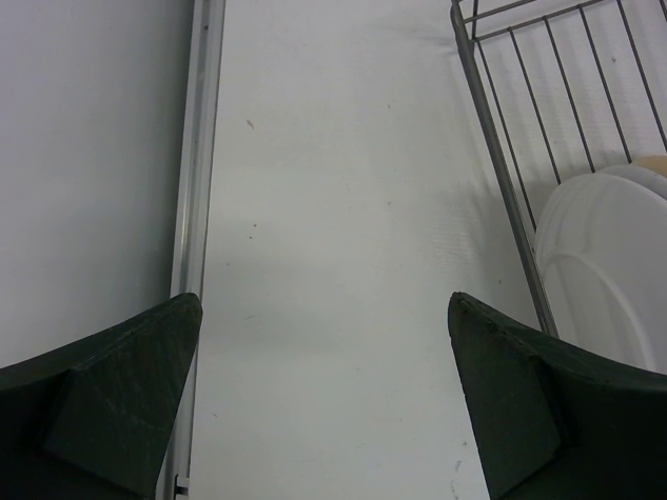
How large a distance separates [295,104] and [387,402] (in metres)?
0.30

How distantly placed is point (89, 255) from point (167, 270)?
0.265 feet

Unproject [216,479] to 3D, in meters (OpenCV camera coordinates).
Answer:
(-0.116, 0.229, 0.404)

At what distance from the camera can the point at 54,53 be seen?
0.34 metres

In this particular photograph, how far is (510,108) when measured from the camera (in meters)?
0.37

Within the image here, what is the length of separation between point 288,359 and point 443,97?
28.7 cm

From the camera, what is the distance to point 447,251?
37.7 cm

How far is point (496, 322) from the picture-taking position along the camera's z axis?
10.7 cm

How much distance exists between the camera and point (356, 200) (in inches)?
15.37

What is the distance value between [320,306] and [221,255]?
111 millimetres

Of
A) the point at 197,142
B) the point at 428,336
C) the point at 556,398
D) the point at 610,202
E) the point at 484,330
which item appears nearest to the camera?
the point at 556,398

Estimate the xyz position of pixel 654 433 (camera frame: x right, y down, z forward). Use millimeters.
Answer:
(42, 24, 53)

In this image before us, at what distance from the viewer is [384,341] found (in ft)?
1.26

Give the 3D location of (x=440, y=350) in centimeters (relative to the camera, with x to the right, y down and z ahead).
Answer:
(9.9, 9.2, 37.6)

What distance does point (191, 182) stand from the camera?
0.43m

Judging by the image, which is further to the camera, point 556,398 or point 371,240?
point 371,240

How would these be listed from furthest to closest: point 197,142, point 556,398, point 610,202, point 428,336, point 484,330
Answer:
point 197,142 > point 428,336 > point 610,202 > point 484,330 > point 556,398

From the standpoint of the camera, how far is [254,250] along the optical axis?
0.40 m

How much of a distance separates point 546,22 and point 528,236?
194 millimetres

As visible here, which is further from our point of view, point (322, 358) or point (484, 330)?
point (322, 358)

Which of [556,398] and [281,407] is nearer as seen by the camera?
[556,398]

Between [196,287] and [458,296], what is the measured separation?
1.089ft

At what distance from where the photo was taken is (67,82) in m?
0.36
